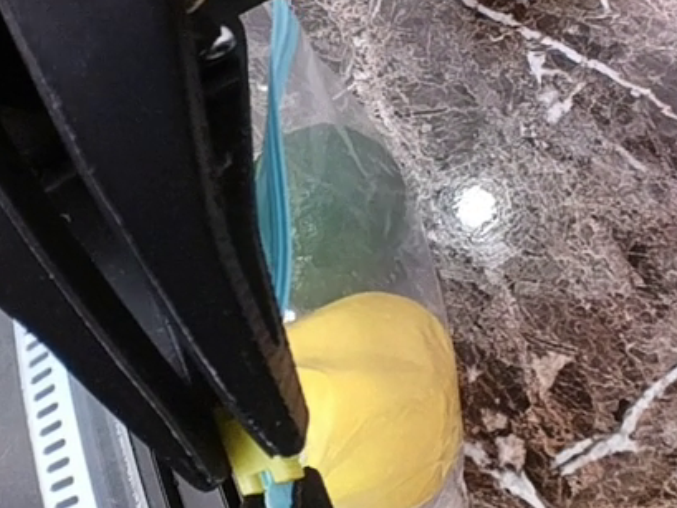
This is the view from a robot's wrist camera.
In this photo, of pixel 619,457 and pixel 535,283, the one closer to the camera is pixel 619,457.
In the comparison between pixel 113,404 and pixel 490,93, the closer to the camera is pixel 113,404.
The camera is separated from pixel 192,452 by 7 centimeters.
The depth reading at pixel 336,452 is 12 centimeters.
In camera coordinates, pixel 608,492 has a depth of 18 centimeters.
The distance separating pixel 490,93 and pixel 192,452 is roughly 23 centimeters.
